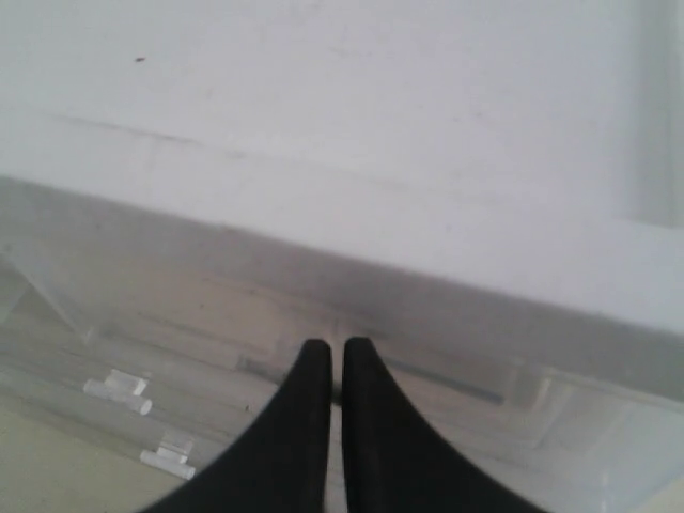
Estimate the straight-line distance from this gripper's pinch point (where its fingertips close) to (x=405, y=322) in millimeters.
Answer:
33

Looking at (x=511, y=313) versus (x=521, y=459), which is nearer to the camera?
(x=511, y=313)

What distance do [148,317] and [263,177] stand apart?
90mm

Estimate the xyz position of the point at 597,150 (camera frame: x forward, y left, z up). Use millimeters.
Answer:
(102, -49, 16)

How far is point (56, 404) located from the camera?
11.90 inches

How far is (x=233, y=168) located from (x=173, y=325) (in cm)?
8.2

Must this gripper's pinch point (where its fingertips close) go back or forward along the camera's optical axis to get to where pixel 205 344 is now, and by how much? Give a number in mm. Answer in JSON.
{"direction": "forward", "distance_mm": 48}

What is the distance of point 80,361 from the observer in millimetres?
216

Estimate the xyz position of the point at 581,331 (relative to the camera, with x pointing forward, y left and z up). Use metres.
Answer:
(0.080, -0.036, -0.015)

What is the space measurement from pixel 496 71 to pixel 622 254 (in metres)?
0.057

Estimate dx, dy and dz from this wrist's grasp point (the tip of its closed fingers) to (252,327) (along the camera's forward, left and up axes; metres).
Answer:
(0.027, 0.024, 0.006)

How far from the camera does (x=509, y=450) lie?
0.148 meters

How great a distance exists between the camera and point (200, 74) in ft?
0.434

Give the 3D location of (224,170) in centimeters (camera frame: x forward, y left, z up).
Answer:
(10.3, 2.3, 1.2)

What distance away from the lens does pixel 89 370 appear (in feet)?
0.719

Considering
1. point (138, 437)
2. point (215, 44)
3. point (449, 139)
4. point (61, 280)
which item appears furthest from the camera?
point (138, 437)

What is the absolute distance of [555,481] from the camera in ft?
0.491

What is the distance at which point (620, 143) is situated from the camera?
102 millimetres

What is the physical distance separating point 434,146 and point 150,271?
0.087 m

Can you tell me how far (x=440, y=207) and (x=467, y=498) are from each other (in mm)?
46

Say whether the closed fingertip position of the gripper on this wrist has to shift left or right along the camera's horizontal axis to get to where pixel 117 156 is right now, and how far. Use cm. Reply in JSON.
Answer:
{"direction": "left", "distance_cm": 4.5}

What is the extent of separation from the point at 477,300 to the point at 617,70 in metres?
0.069

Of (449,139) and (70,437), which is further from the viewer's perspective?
(70,437)

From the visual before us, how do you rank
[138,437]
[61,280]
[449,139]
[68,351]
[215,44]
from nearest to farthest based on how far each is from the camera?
[449,139] < [215,44] < [61,280] < [68,351] < [138,437]

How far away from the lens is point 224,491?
62 millimetres

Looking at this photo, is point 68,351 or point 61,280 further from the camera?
point 68,351

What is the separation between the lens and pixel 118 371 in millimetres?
210
